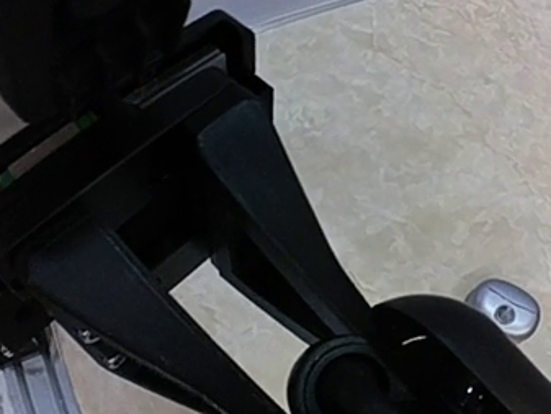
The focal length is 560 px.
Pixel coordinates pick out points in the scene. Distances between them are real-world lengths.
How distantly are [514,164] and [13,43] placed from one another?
1.739 ft

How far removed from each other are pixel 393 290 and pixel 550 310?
5.67 inches

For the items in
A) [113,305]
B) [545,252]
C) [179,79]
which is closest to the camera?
[113,305]

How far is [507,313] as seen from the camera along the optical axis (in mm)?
425

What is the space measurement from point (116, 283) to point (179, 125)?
0.129 ft

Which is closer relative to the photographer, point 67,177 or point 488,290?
point 67,177

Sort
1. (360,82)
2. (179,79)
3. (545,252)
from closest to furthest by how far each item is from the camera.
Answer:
1. (179,79)
2. (545,252)
3. (360,82)

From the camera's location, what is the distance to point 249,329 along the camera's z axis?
18.03 inches

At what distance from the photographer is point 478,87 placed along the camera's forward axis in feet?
1.864

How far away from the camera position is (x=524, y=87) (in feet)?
1.862

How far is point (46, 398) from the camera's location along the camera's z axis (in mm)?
433

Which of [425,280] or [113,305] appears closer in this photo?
[113,305]

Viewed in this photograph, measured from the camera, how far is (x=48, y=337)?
458 millimetres

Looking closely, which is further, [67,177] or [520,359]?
[67,177]

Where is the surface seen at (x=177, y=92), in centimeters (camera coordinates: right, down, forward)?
(-2.4, -2.7, 13.1)

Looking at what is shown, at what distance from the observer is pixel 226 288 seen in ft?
1.558

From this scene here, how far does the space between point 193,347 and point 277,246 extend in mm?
28

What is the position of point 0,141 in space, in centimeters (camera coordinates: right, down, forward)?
(-6.4, -1.4, 11.9)

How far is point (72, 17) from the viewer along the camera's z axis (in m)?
0.073

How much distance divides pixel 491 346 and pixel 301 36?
56.5 cm

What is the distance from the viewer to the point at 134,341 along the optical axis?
0.107 m

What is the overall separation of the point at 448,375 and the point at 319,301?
0.034 meters

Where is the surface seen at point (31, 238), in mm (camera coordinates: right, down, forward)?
(-51, 7, 110)
